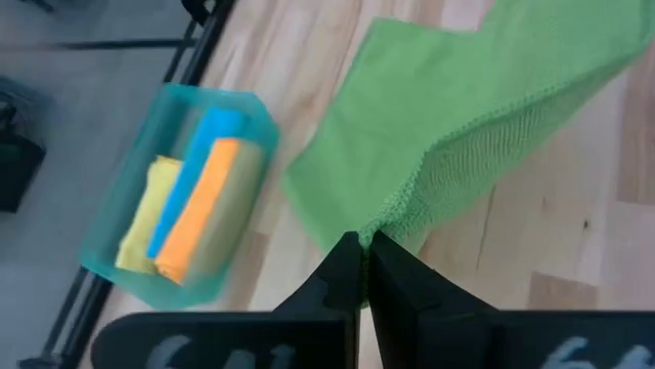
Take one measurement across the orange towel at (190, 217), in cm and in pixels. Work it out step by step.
Real size ~ 16.4 cm
Edge pixels: (166, 276), (225, 138)
Apparent size = sqrt((225 - 166)**2 + (276 - 138)**2) = 150 px
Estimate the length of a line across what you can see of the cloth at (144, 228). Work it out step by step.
Real size ~ 14.7 cm
Edge pixels: (134, 270), (162, 157)
Apparent size = sqrt((162 - 134)**2 + (270 - 157)**2) = 116 px
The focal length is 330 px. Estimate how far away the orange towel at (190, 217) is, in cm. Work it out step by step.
Distance from the camera = focal length * real size / apparent size = 330 * 16.4 / 150 = 36.1 cm
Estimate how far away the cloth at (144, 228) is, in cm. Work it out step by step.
Distance from the camera = focal length * real size / apparent size = 330 * 14.7 / 116 = 41.8 cm
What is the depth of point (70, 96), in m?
2.333
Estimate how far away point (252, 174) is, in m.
0.391
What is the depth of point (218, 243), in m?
0.365
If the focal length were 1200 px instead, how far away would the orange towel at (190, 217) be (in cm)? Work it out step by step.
Distance from the camera = focal length * real size / apparent size = 1200 * 16.4 / 150 = 131.2 cm
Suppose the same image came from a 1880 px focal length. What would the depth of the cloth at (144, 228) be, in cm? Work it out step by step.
Distance from the camera = focal length * real size / apparent size = 1880 * 14.7 / 116 = 238.2 cm
